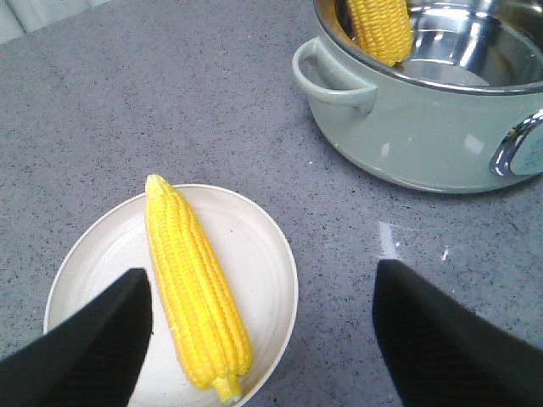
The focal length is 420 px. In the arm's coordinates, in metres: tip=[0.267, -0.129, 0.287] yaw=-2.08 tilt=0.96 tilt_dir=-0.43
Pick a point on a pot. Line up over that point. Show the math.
Pot: pixel (445, 120)
Spot straight below the gripper: (290, 390)
Gap right in the picture ~ 0.116 m
Gap up in the picture ~ 0.154 m
Picture right, in the arm's axes = (cos(yaw), sin(yaw)) = (cos(-2.08), sin(-2.08)) = (-0.487, -0.873)
Picture up, in the arm's axes = (-sin(yaw), cos(yaw)) = (0.873, -0.487)
Move = gap right * picture right + gap up * picture up = 0.116 * (-0.487, -0.873) + 0.154 * (0.873, -0.487) = (0.078, -0.176) m
Goal = tip + move = (0.267, -0.129) + (0.078, -0.176) = (0.345, -0.305) m
Distance to move = sqrt(0.078**2 + (-0.176)**2) = 0.193 m
Already lined up (within 0.02 m)? 0.193 >= 0.02, so no
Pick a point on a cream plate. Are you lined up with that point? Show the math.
Cream plate: pixel (249, 243)
Spot straight below the gripper: (290, 390)
Gap right in the picture ~ -0.030 m
Gap up in the picture ~ 0.114 m
Picture right, in the arm's axes = (cos(yaw), sin(yaw)) = (cos(-2.08), sin(-2.08)) = (-0.487, -0.873)
Picture up, in the arm's axes = (-sin(yaw), cos(yaw)) = (0.873, -0.487)
Move = gap right * picture right + gap up * picture up = -0.030 * (-0.487, -0.873) + 0.114 * (0.873, -0.487) = (0.114, -0.029) m
Goal = tip + move = (0.267, -0.129) + (0.114, -0.029) = (0.381, -0.158) m
Distance to move = sqrt(0.114**2 + (-0.029)**2) = 0.118 m
Lined up (within 0.02 m)? 0.118 >= 0.02, so no
